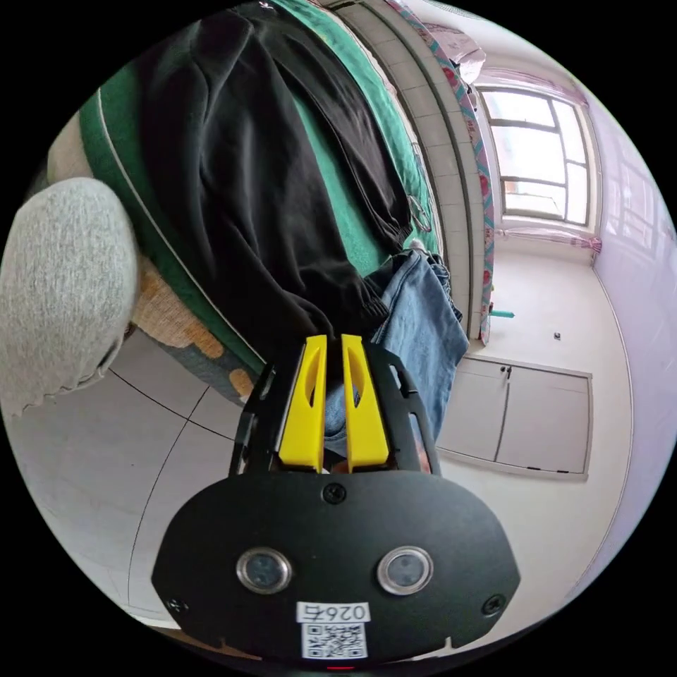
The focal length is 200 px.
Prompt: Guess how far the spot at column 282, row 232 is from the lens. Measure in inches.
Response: approx. 6.3 inches

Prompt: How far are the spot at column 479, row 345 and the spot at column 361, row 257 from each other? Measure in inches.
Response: approx. 92.1 inches

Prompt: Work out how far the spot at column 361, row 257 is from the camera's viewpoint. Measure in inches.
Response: approx. 12.0 inches

